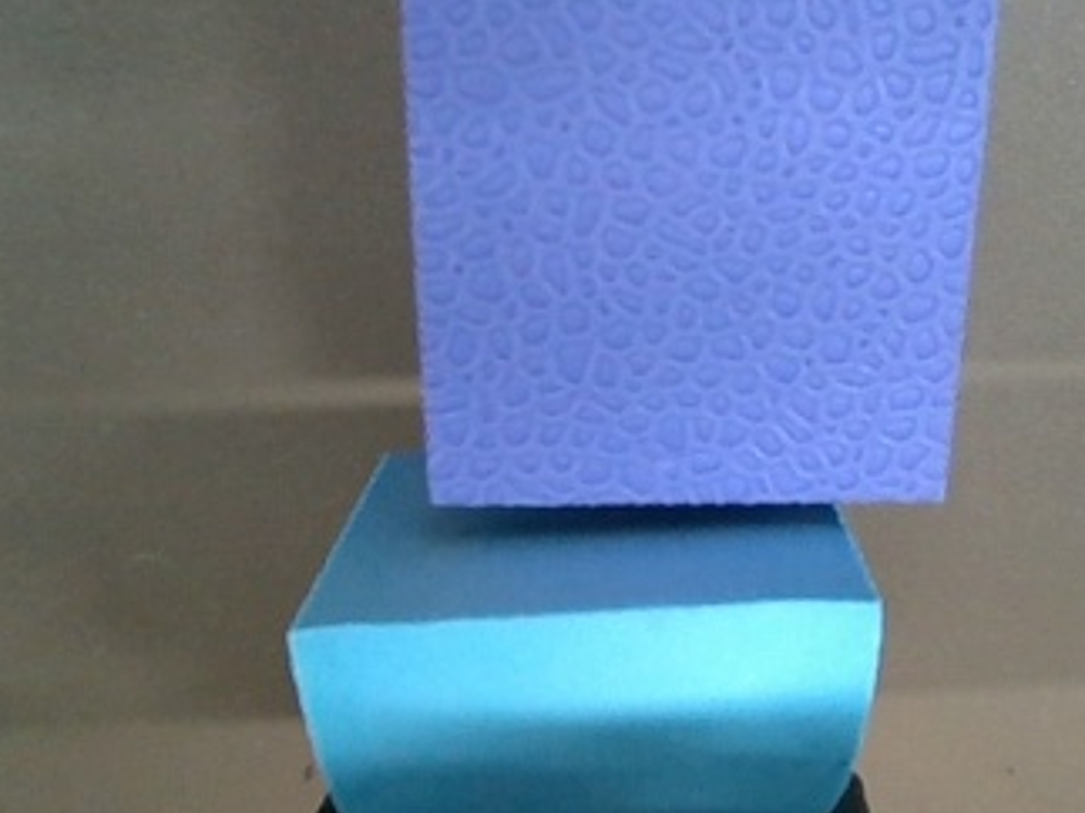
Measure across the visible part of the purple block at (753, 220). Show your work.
Actual size ≈ 5.6 cm
Endpoints: (414, 220), (972, 220)
Size in the image = 972 − 414 = 558 px
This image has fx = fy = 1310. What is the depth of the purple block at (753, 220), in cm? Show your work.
Distance = focal length × actual size / size in the image = 1310 × 5.6 / 558 = 13.1 cm
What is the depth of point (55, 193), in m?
0.198
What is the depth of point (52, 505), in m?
0.219
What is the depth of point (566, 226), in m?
0.131
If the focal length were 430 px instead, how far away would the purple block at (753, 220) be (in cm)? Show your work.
Distance = focal length × actual size / size in the image = 430 × 5.6 / 558 = 4.3 cm
